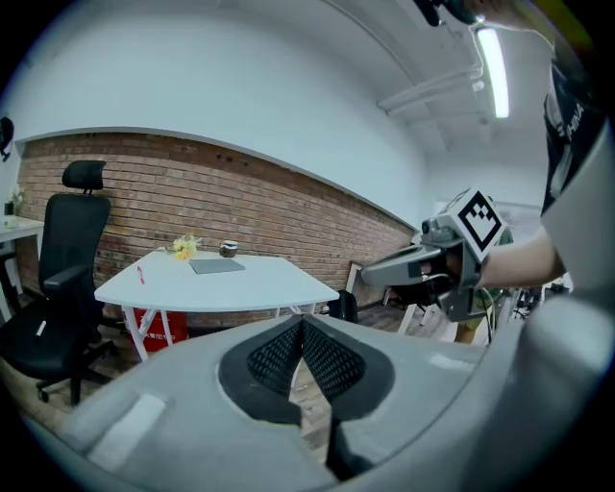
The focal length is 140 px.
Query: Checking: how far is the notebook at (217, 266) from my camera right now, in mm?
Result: Depth: 585 mm.
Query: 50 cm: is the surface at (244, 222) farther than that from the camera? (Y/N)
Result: Y
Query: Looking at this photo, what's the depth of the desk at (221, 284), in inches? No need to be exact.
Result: Its depth is about 18 in.
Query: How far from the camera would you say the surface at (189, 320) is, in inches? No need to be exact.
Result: Somewhere near 34 in.
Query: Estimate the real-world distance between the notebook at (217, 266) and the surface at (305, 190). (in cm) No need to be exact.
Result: Looks like 91 cm.
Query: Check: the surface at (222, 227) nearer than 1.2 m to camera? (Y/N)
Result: Y
